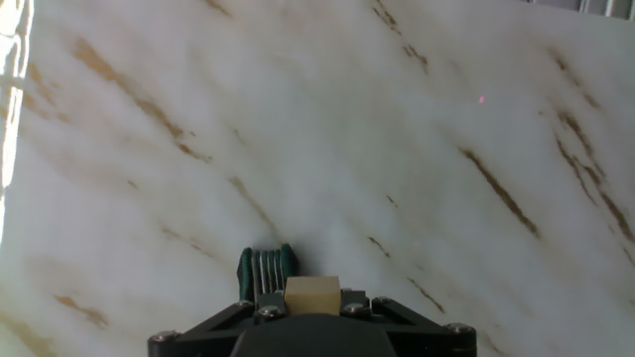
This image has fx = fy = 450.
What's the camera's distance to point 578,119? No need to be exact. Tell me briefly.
34 centimetres from the camera.

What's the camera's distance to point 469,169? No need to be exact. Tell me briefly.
34 centimetres from the camera.

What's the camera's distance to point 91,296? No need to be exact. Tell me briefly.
34 centimetres from the camera.

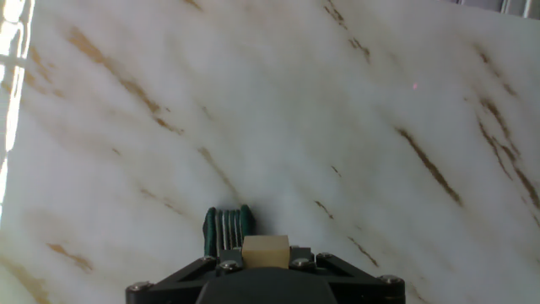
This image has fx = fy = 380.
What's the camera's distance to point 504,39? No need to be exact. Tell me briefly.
33 centimetres from the camera.

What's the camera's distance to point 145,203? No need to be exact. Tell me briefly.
34 centimetres from the camera.

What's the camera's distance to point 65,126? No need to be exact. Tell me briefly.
33 centimetres from the camera.

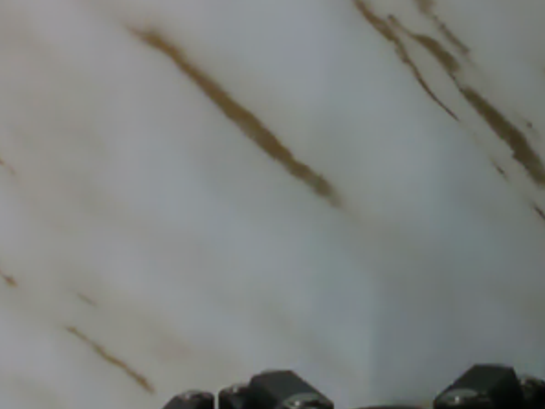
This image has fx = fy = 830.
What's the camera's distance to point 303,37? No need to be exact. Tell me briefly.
28 centimetres from the camera.

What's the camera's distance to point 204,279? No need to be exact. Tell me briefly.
29 centimetres from the camera.

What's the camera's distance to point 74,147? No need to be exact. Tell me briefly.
29 centimetres from the camera.

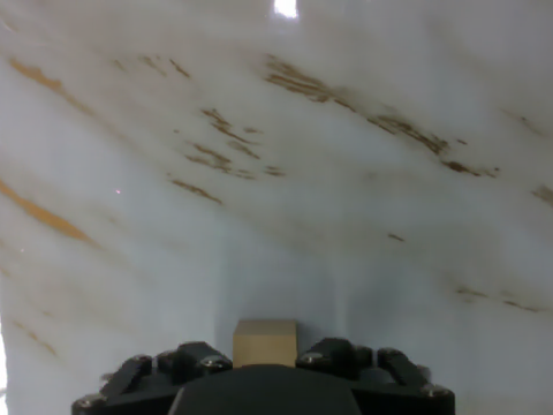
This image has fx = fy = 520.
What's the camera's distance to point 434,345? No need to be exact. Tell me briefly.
27 centimetres from the camera.

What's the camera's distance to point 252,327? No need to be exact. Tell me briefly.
26 centimetres from the camera.

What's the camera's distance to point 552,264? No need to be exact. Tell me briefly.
26 centimetres from the camera.

